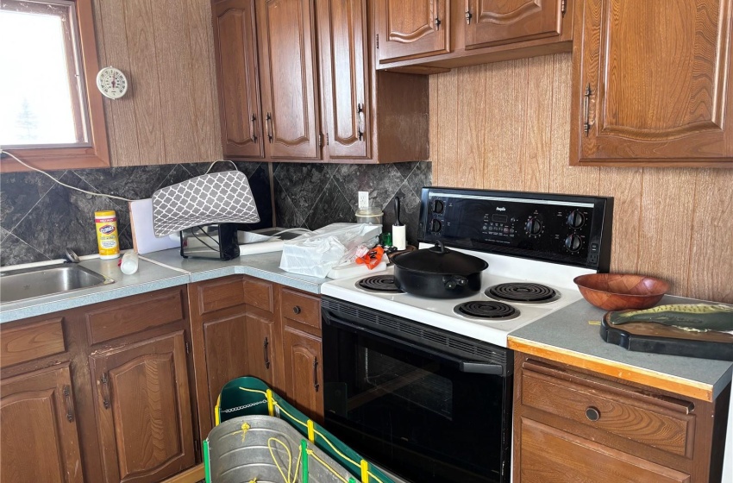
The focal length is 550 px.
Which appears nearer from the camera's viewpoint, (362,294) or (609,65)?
(609,65)

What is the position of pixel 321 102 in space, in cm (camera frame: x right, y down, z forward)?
(-20, -60, 236)

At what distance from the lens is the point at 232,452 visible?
2090 millimetres

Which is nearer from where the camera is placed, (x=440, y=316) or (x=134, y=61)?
(x=440, y=316)

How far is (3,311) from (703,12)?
85.8 inches

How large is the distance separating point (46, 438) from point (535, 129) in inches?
80.7

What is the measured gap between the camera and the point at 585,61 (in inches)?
60.2

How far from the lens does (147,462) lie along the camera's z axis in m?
2.21

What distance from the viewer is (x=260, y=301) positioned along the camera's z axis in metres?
2.34

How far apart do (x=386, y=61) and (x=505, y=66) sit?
0.44 metres

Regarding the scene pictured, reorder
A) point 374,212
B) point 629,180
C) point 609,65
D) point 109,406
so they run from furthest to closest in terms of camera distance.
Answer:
point 374,212 → point 109,406 → point 629,180 → point 609,65

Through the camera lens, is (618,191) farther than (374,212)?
No

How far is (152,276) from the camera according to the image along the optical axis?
7.20 feet

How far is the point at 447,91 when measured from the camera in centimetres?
222

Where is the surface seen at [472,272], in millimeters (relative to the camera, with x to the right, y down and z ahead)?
(336, 97, 1742)

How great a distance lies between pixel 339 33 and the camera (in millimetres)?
2221

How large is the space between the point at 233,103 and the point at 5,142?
40.3 inches

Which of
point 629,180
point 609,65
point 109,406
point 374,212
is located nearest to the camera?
point 609,65

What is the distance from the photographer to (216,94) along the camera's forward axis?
2926 millimetres

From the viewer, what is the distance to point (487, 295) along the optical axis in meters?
1.81

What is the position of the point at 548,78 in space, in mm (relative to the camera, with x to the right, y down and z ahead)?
(626, -563, 1889)

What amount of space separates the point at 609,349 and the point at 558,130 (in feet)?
2.82

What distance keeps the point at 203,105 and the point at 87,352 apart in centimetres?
144
